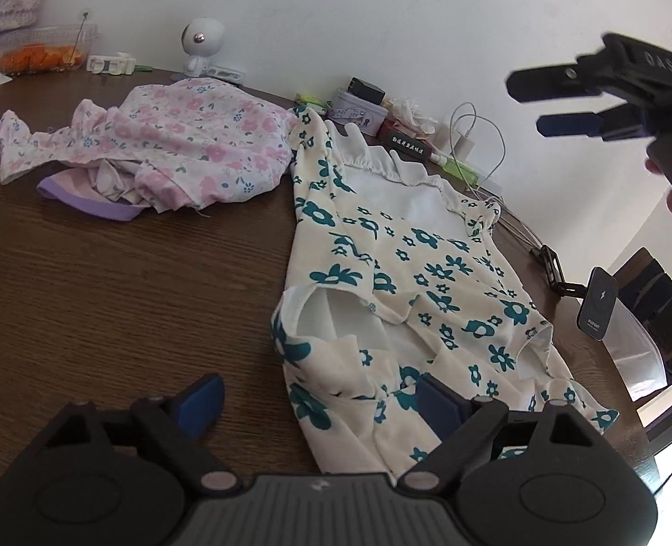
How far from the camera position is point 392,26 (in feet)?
1.861

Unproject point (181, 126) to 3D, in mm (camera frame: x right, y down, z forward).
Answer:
(-141, -138, 277)

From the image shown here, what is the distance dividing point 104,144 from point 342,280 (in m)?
0.217

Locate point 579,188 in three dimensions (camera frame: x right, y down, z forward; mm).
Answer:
(729, -266, 826)

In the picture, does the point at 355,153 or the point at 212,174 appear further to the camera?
the point at 355,153

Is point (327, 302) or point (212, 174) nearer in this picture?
point (327, 302)

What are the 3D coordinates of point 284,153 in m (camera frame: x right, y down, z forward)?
(-0.050, -0.120, 0.330)

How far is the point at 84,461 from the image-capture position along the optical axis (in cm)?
5.1

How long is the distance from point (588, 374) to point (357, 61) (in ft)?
2.232

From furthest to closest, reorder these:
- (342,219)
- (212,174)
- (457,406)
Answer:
(342,219) > (212,174) > (457,406)

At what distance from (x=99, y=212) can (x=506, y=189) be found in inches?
35.45

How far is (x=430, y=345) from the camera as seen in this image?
8.82 inches

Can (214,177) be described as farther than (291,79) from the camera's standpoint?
No

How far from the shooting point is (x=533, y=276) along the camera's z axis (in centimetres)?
47.6

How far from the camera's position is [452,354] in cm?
21.8

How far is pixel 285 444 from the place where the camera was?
0.148 meters

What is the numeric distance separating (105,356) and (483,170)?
86.4 cm

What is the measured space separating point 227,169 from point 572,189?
0.992 meters

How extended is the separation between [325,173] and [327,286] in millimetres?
196

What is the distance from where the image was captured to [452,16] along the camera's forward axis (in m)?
0.547

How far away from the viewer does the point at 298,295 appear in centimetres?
18.0

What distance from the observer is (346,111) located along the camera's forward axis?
2.010ft

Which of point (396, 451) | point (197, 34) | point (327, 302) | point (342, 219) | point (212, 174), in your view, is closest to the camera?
point (396, 451)
